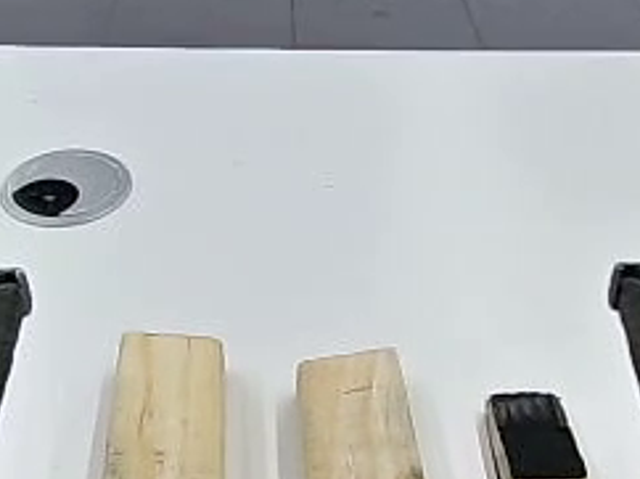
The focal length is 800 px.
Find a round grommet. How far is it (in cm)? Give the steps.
Pixel: (59, 189)
Edges: (3, 187), (130, 187)
Span in the image = 130 - 3 = 127 px
Real span ~ 5.8 cm
Depth = focal length * real span / span in the image = 800 * 5.8 / 127 = 36.5 cm
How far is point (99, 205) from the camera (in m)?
0.36
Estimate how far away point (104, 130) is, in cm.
40.6
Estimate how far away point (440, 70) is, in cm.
46.4
